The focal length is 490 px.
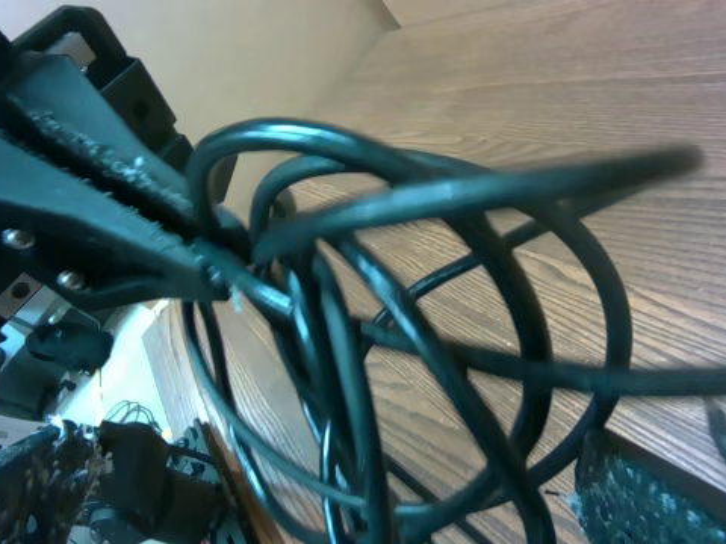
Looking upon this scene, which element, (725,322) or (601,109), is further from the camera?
(601,109)

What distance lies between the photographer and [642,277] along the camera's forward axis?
371 millimetres

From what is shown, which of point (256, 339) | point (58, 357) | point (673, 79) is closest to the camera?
point (673, 79)

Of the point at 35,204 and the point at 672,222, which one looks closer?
the point at 35,204

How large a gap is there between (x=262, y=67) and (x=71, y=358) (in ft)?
9.844

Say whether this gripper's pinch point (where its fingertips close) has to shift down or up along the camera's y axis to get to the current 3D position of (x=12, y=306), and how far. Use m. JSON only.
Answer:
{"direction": "up", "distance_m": 0.023}

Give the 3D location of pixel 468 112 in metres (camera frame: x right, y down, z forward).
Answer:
(0.137, -0.209, 0.648)

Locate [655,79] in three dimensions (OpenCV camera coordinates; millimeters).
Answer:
(277, -183, 473)

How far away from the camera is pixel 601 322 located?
37.1cm

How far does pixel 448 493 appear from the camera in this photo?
370 mm

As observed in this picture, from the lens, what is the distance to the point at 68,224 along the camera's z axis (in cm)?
10.8

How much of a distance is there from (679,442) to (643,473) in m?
0.274

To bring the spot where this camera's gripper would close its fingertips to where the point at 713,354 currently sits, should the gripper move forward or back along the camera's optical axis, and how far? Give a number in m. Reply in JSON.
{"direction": "forward", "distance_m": 0.219}

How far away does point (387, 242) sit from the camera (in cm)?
59.8

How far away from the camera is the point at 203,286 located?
10.8 centimetres

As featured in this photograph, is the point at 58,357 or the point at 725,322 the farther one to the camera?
the point at 58,357

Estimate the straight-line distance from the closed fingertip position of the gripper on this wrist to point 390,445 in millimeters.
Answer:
355

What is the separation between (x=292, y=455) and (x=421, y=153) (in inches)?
16.24

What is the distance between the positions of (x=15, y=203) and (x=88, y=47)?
0.237 ft

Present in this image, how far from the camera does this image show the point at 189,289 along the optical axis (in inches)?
4.42

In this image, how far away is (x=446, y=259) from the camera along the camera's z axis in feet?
1.688

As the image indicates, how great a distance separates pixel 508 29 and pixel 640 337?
52.8cm

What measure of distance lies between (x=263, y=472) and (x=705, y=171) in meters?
0.479

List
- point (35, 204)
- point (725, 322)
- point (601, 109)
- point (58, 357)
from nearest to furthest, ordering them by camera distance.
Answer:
point (35, 204) < point (725, 322) < point (601, 109) < point (58, 357)

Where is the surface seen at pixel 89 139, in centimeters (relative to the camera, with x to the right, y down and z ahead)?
(-6.6, -3.2, 11.4)

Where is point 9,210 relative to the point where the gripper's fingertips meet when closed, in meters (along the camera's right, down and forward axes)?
(-0.077, -0.048, 0.014)

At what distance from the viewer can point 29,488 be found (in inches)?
2.78
